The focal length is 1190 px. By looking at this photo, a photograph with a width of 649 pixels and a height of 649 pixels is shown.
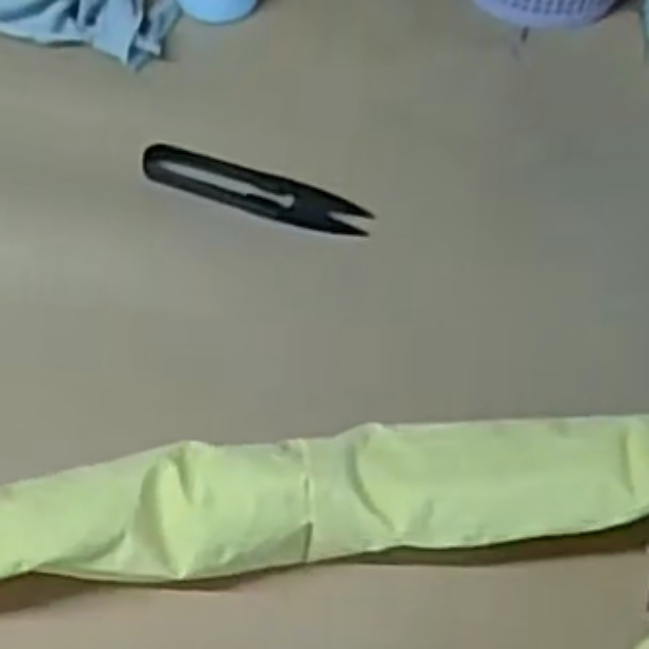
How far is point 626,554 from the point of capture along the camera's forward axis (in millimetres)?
420

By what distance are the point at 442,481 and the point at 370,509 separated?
0.080 ft

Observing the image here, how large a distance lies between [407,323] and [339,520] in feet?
0.399

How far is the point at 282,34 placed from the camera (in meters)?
0.582

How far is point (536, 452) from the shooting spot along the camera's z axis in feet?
1.268

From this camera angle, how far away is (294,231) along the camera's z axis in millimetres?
505

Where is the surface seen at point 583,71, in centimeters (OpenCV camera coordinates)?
(12.1, -11.9, 58.1)

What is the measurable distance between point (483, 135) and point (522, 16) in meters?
0.084

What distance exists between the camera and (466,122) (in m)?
0.552

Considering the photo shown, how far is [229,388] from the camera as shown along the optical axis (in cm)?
45.5

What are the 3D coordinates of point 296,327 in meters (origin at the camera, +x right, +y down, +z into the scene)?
(-0.012, 0.001, 0.472)

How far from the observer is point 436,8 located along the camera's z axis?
0.599 metres

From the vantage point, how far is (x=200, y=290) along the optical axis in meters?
0.480

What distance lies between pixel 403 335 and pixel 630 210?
4.85 inches

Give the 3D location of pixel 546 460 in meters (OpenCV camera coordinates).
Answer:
(0.069, 0.043, 0.384)

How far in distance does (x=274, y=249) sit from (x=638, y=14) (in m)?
0.240

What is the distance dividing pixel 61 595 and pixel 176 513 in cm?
7.3

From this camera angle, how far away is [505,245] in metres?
0.505
